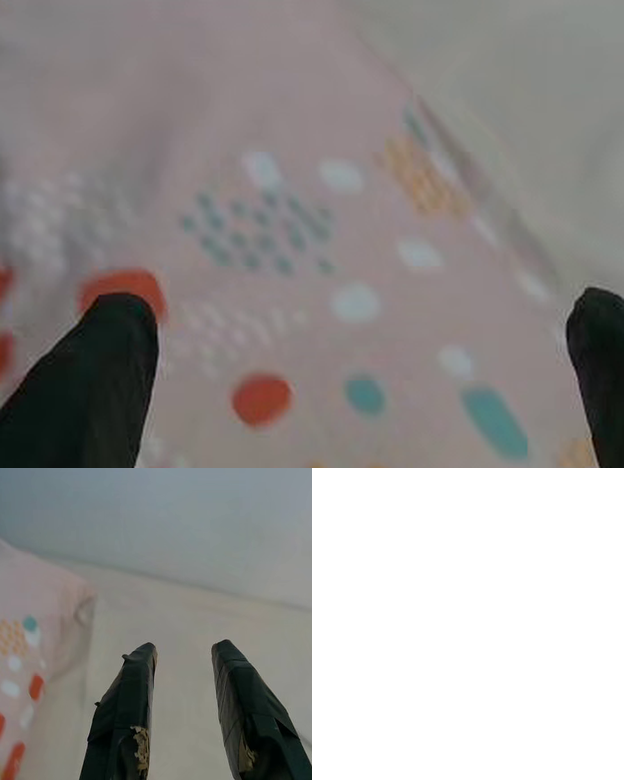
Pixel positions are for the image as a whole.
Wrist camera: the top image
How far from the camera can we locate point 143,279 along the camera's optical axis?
25.3 centimetres

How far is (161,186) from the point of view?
0.293 metres

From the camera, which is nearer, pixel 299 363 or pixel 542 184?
pixel 299 363

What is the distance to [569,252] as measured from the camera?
1.512 ft

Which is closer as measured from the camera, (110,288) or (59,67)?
(110,288)

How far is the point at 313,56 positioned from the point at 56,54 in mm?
132

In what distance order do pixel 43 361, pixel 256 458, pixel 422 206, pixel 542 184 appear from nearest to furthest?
pixel 43 361
pixel 256 458
pixel 422 206
pixel 542 184

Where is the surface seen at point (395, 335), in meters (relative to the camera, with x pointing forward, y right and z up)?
(0.250, 0.029, -0.035)

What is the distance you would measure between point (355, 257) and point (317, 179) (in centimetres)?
4.7

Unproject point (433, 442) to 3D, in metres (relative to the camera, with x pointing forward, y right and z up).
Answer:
(0.222, 0.037, -0.063)

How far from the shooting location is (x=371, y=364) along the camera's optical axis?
0.238 metres

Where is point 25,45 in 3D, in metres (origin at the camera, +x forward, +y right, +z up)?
(0.369, -0.146, 0.096)

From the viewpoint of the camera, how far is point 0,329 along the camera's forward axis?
242 millimetres

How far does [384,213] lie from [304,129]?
0.061m

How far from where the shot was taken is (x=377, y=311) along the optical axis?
257 mm

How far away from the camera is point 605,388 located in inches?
3.73

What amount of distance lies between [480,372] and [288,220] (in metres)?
0.092

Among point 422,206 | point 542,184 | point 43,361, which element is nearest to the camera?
point 43,361

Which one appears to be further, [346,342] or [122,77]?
[122,77]

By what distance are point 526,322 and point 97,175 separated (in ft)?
0.590

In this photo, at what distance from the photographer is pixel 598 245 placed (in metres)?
0.465

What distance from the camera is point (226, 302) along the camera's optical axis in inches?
9.87

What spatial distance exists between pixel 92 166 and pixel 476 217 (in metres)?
0.169
